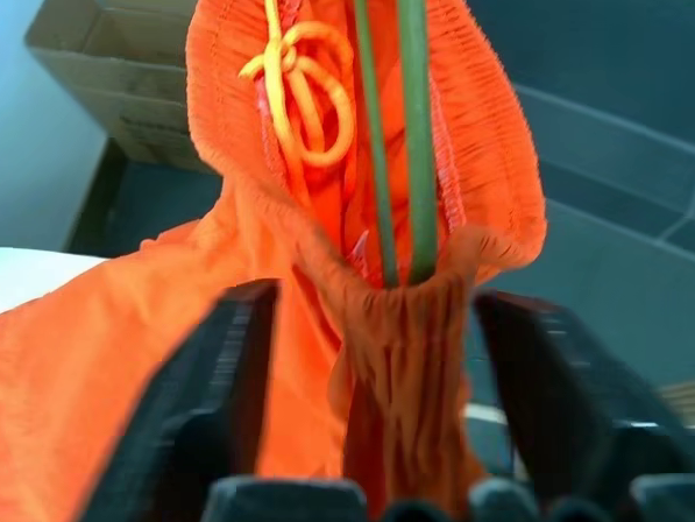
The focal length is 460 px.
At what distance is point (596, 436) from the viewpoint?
63 millimetres

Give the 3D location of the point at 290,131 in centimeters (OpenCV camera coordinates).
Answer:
(-1.8, -4.1, 14.8)

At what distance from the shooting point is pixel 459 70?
0.145 m

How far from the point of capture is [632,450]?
0.061 meters

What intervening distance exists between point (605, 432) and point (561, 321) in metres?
0.020

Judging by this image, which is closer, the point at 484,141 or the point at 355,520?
the point at 355,520

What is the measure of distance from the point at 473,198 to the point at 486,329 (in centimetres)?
5.8

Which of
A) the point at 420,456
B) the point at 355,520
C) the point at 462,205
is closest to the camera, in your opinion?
the point at 355,520

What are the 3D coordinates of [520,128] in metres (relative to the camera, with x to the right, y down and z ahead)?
(0.054, -0.042, 0.145)

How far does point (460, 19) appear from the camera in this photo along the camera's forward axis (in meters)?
0.145

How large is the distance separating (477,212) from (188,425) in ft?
0.344

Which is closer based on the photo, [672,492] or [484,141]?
[672,492]

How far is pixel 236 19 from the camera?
0.145 m

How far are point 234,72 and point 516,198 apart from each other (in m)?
0.095

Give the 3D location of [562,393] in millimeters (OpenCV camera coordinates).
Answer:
(32, 20, 68)

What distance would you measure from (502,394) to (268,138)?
10.4cm

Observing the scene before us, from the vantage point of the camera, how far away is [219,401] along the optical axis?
6.2 centimetres

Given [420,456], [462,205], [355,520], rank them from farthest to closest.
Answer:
[462,205] → [420,456] → [355,520]

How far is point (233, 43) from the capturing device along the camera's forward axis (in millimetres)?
144

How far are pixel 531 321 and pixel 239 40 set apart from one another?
123mm

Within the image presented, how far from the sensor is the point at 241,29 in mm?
145

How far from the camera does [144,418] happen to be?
6.3 cm

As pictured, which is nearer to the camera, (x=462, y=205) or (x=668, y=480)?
(x=668, y=480)
